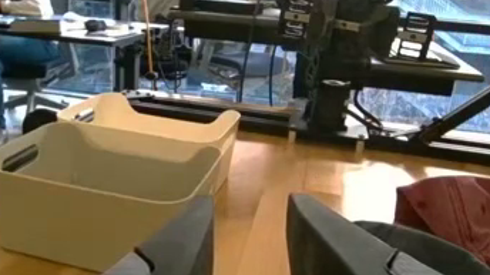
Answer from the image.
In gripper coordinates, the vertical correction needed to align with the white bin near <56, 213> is 13.0 cm down.
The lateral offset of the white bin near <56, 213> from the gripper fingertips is 13.7 cm left.
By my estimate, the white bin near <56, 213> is 37.6 cm from the camera.
